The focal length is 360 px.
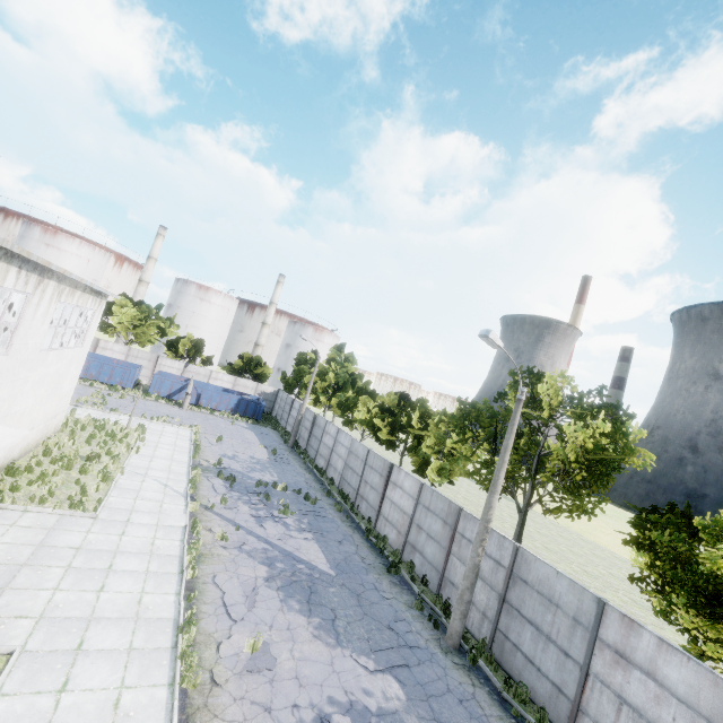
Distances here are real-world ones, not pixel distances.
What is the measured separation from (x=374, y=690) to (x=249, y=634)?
11.7 feet

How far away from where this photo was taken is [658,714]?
8266mm

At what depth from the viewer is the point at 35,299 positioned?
472 inches

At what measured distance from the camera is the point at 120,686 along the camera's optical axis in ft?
24.3

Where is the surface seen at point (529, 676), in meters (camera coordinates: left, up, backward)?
(-5.05, -9.47, -10.88)

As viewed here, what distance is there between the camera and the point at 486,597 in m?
12.9

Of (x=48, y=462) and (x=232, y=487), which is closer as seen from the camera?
(x=48, y=462)

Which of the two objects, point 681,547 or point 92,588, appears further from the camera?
point 681,547

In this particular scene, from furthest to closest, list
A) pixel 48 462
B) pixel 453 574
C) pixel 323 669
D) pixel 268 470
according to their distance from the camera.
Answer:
pixel 268 470 > pixel 48 462 > pixel 453 574 > pixel 323 669

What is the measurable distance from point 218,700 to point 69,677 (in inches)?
118

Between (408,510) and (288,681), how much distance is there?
1020 cm

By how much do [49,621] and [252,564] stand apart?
19.5ft

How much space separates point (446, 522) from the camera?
15617mm

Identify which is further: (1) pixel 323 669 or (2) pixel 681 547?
(2) pixel 681 547

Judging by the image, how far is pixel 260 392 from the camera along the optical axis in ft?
158

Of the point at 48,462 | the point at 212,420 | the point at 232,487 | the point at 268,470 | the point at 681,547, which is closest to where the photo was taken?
the point at 681,547

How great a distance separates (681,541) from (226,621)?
45.8 ft

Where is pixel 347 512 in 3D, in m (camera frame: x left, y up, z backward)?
(0.84, -8.93, -21.41)

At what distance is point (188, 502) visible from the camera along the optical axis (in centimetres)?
1608

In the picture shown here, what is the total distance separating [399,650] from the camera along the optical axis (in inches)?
435

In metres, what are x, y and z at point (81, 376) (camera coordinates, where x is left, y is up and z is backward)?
(26.64, -1.45, -34.44)

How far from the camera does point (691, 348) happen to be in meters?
73.9

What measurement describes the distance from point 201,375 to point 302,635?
39703 millimetres
